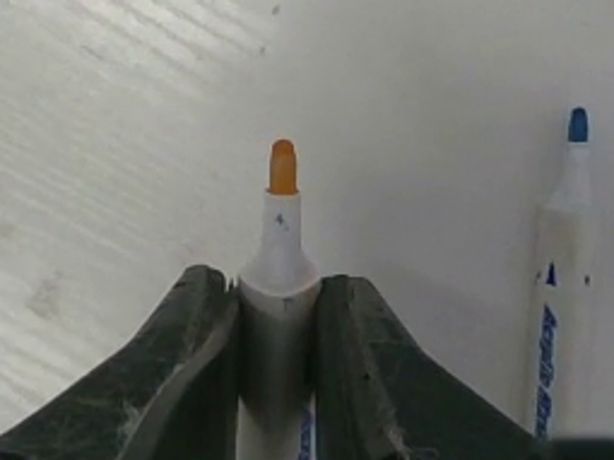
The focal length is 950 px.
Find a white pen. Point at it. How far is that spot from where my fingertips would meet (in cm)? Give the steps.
Where the fingertips would meet: at (279, 294), depth ≈ 14.9 cm
White pen: at (555, 381), depth ≈ 19.2 cm
Forward = object depth - fingertip depth = 19.2 - 14.9 = 4.3 cm
Right of the fingertips ≈ 5.5 cm
Down from the fingertips ≈ 2.3 cm
Total distance = sqrt(forward^2 + right^2 + down^2) = sqrt(4.3^2 + 5.5^2 + 2.3^2) = 7.4 cm
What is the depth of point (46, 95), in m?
0.191
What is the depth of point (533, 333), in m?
0.194
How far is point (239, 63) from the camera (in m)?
0.191
